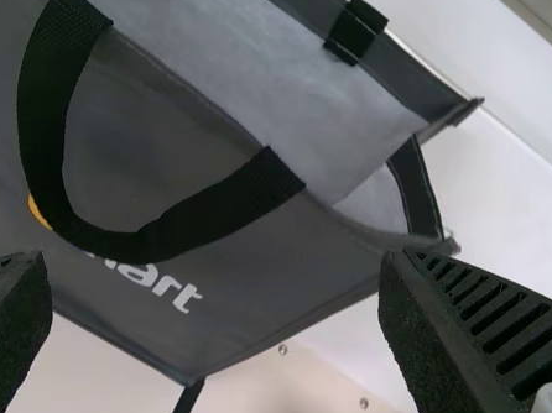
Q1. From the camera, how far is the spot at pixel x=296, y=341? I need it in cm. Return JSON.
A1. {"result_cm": 65.1}

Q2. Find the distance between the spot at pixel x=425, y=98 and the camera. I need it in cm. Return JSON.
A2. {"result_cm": 32.5}

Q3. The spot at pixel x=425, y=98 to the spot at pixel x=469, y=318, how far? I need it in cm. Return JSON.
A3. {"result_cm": 26.0}

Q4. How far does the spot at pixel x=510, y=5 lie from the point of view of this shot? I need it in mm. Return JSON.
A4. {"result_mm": 431}

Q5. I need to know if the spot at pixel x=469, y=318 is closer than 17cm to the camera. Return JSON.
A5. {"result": true}

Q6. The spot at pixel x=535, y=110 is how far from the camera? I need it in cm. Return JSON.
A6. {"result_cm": 47.3}

